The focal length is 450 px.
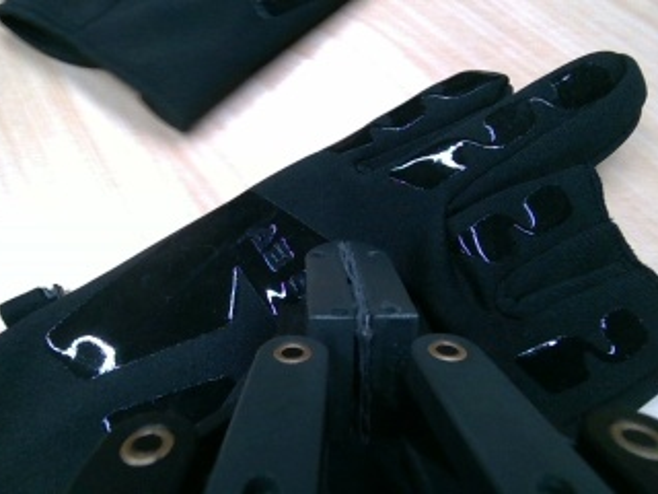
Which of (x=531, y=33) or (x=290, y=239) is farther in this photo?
(x=531, y=33)

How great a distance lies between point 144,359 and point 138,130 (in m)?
0.082

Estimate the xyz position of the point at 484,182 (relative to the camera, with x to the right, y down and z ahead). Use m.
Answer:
(0.041, -0.017, 0.121)

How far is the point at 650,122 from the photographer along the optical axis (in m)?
0.145

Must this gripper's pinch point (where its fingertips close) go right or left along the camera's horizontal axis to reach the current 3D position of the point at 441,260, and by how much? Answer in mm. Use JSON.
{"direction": "right", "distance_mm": 23}

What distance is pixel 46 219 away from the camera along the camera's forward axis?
12.9cm

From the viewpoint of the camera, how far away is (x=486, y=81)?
0.448ft

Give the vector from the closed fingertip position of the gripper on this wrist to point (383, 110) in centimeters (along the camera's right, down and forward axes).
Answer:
(1.5, -5.1, 3.3)

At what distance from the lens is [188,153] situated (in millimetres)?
139

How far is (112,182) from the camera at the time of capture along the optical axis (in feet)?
0.441

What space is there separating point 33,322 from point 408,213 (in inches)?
3.55

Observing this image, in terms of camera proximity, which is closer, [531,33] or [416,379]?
[416,379]

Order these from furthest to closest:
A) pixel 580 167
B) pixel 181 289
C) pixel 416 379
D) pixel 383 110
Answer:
1. pixel 383 110
2. pixel 580 167
3. pixel 181 289
4. pixel 416 379

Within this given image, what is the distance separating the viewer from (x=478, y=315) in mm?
98

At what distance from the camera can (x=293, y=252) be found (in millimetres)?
105

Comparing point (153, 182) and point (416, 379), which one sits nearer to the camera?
point (416, 379)

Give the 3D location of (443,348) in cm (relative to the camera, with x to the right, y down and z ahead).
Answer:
(1.8, 1.6, 7.0)

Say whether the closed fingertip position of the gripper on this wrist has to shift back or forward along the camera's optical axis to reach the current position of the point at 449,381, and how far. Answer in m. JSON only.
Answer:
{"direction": "back", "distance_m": 0.050}

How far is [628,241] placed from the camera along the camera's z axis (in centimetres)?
11.5

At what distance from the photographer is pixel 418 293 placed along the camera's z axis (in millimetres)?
103

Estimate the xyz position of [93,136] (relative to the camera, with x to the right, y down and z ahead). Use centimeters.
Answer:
(-7.7, -3.6, 14.1)

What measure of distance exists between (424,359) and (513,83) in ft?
0.390

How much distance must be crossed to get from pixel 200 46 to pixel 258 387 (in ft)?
0.404

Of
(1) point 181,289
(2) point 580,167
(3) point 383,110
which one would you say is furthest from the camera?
(3) point 383,110

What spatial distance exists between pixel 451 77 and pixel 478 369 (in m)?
0.114

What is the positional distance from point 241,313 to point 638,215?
116 mm

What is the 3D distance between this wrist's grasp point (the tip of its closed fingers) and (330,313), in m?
0.039
